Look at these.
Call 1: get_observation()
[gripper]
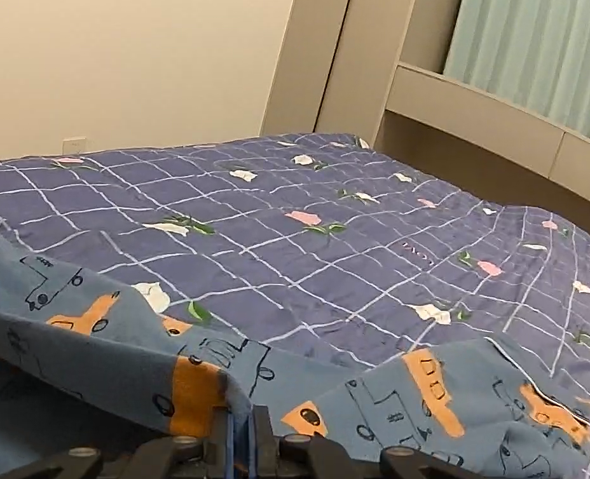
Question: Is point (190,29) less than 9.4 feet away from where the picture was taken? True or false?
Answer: True

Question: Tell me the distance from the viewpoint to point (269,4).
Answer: Roughly 6.1 feet from the viewpoint.

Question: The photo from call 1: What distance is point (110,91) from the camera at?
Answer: About 4.8 feet.

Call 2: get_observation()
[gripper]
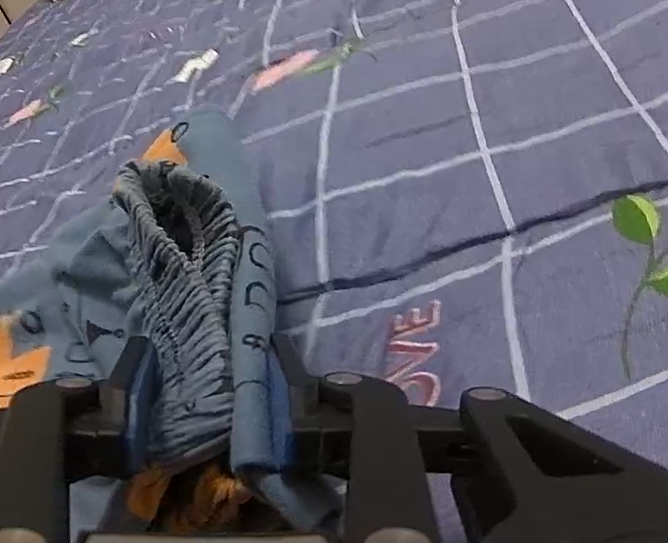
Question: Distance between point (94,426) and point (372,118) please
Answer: About 0.8 feet.

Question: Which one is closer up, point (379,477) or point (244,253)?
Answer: Point (379,477) is closer to the camera.

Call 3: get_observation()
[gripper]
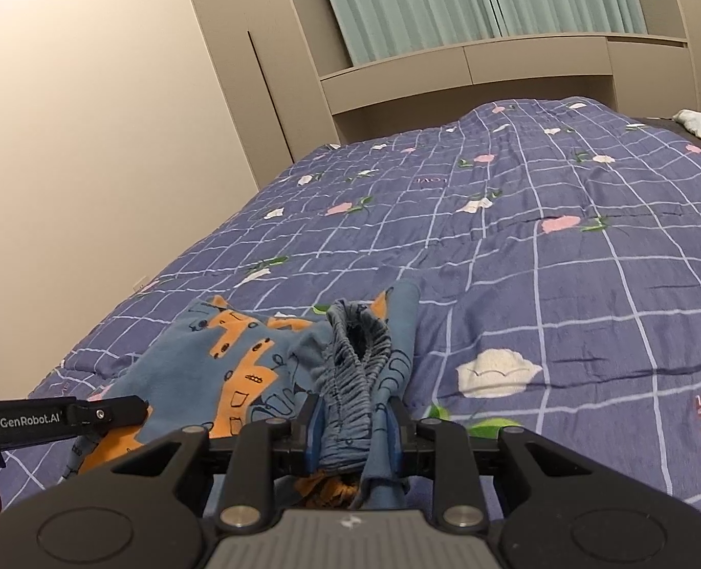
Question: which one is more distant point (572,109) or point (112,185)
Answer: Point (112,185) is the farther one.

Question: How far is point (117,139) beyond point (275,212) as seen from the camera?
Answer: The gap is 1.8 feet.

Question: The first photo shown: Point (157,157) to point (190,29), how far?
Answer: About 3.7 feet apart.

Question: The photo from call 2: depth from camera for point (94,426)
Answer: It's about 0.3 feet away.

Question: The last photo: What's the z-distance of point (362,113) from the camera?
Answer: 6.3 feet from the camera.

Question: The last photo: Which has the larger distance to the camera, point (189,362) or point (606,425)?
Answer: Point (189,362) is the farther one.

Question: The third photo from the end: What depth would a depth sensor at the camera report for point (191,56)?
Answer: Close to 5.5 feet.

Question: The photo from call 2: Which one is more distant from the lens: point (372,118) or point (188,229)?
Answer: I think point (372,118).

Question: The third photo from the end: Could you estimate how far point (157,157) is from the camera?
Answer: Maybe 2.4 feet.

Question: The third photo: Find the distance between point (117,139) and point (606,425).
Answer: My estimate is 5.6 feet.

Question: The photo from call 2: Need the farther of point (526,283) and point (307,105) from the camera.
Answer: The farther one is point (307,105).

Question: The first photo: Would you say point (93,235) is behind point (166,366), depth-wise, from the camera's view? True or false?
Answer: True

